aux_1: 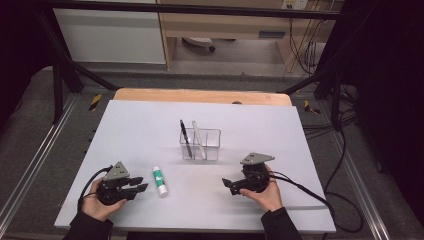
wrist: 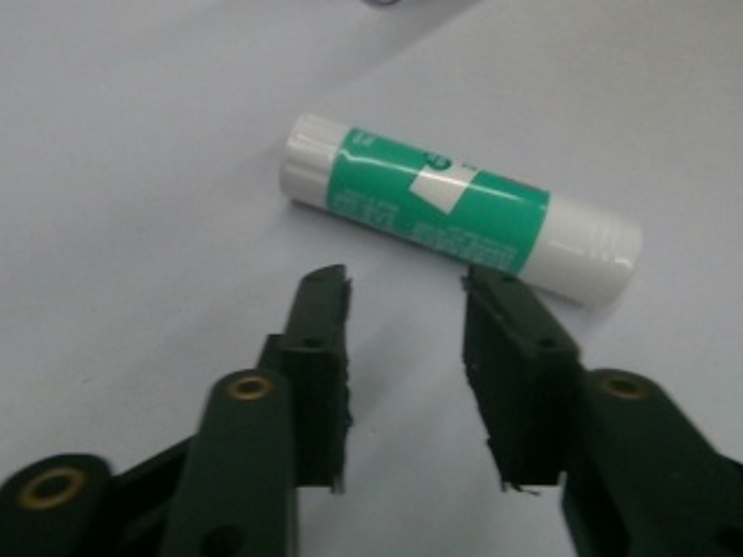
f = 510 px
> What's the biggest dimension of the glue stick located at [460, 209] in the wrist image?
It comes to about 98 millimeters.
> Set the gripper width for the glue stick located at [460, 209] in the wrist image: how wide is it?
My estimate is 25 millimeters.
